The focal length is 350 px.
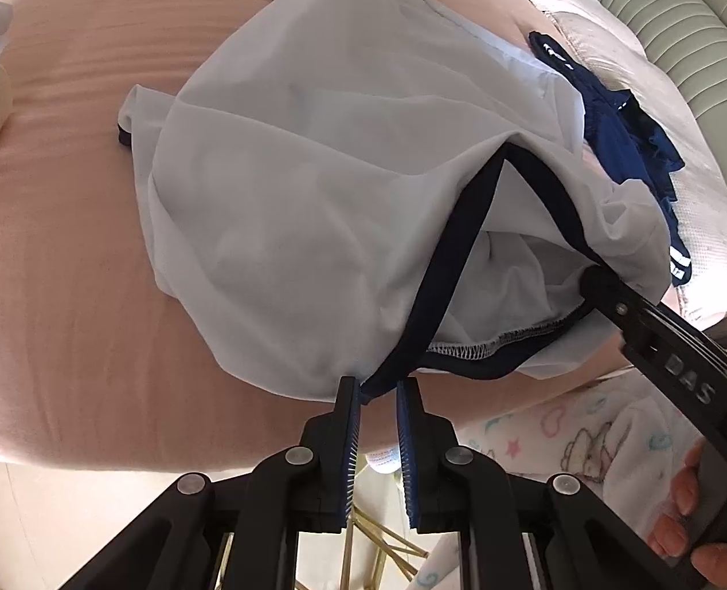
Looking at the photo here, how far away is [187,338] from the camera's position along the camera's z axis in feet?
0.481

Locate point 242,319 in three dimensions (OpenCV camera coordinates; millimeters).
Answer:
(-46, 9, 128)

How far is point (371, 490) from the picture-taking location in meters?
0.610

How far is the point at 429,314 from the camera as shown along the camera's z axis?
0.112 m

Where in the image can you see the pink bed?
[65, 276]

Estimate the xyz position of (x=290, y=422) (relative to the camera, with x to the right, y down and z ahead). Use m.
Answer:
(-0.034, 0.059, 0.153)

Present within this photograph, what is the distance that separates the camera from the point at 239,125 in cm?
13.3

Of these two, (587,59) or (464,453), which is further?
(587,59)

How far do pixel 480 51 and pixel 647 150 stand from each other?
323 millimetres

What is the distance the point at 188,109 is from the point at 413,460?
0.538 feet

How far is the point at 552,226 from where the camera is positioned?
13.0 centimetres

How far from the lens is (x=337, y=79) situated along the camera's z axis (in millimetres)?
189

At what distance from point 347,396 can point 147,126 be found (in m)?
0.175

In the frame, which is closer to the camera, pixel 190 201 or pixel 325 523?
pixel 325 523

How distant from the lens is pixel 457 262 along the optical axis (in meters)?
0.110

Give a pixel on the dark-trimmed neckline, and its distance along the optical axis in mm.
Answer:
(457, 260), 110 mm

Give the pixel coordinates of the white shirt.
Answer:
(324, 161)

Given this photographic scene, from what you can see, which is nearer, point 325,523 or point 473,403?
point 325,523

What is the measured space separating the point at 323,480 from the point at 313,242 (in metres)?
0.083

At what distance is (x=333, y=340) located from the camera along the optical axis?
4.95 inches
